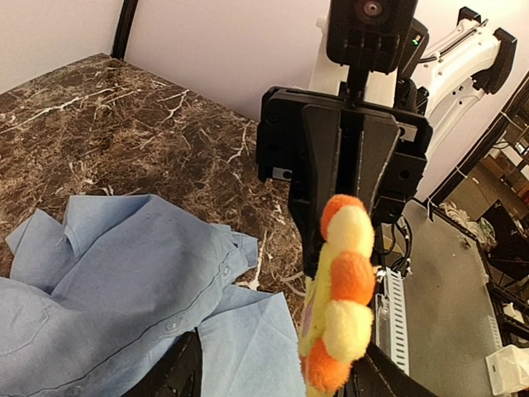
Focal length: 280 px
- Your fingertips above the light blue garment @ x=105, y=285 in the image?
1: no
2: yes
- 1: no
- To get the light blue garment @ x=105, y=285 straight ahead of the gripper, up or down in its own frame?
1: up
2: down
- 2: down
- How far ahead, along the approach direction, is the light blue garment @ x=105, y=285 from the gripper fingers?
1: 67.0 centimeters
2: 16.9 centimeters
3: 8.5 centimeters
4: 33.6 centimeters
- 3: 8.5 centimeters
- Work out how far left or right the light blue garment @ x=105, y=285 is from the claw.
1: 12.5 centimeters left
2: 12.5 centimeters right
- 1: 12.5 centimeters left
